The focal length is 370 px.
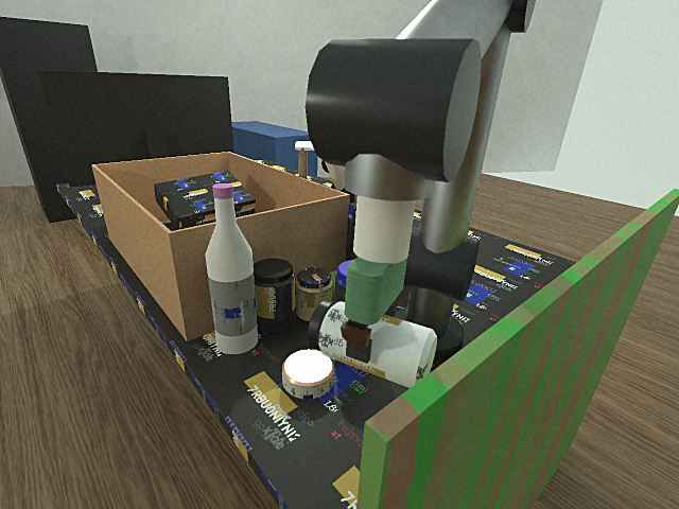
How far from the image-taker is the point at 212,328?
2.398ft

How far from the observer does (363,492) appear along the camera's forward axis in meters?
0.280

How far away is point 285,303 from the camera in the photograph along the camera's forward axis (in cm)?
70.8

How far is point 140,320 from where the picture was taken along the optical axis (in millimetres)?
1828

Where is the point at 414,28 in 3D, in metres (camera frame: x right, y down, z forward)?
(0.068, -0.205, 0.338)

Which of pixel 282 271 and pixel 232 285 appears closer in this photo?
pixel 232 285

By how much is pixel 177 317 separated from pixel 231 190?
290mm

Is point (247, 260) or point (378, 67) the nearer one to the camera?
point (378, 67)

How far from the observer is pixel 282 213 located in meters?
0.745

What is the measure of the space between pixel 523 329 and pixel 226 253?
1.427 feet

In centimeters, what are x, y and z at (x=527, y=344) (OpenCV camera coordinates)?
(19.9, 9.5, 39.5)

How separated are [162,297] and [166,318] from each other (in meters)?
0.044

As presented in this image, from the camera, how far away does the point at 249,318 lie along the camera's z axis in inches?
26.15

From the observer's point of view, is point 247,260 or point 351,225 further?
point 351,225

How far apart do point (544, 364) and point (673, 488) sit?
3.860 feet

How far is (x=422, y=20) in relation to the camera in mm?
348

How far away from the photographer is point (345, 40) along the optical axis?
31.0 cm
